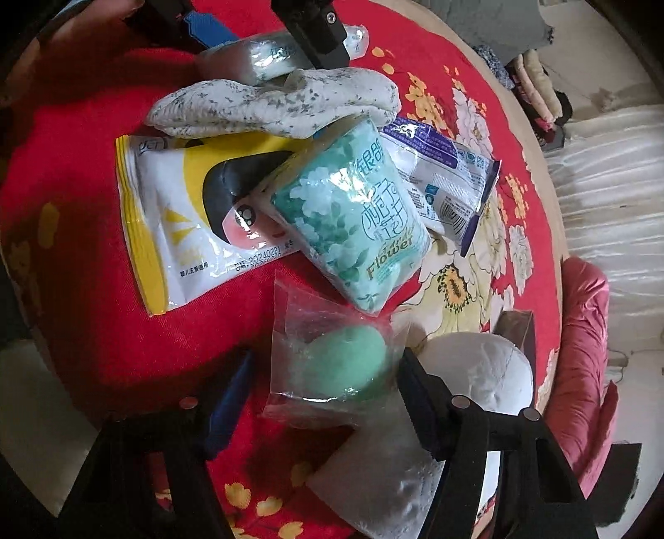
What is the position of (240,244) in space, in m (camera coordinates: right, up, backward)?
(-0.032, 0.014, -0.091)

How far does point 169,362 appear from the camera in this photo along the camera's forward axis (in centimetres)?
7.9

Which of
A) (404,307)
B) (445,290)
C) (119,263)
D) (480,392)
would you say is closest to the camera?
(119,263)

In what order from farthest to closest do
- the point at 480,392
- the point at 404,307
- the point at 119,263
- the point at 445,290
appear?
the point at 445,290 > the point at 404,307 > the point at 480,392 > the point at 119,263

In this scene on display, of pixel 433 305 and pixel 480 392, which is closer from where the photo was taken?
pixel 480 392

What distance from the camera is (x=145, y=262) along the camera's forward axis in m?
0.073

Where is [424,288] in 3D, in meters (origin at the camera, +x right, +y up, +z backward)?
(0.062, -0.003, -0.157)

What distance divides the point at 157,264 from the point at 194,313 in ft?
0.075

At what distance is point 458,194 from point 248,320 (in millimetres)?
138

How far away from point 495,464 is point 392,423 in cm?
5.5

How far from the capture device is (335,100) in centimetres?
6.7

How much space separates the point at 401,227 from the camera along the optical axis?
9.6 cm

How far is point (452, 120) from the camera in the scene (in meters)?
0.231

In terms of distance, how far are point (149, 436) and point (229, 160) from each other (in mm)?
97

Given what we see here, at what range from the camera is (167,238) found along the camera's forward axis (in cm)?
7.4

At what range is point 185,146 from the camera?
74 millimetres

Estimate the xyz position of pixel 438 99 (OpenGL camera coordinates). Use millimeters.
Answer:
(127, 211, -216)

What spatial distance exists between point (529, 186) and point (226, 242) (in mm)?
596

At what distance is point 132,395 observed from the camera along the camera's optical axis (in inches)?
2.73

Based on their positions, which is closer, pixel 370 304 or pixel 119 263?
pixel 119 263

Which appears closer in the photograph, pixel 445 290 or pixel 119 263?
pixel 119 263

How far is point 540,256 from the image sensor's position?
1.283 feet

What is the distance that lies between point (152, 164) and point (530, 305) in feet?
1.635
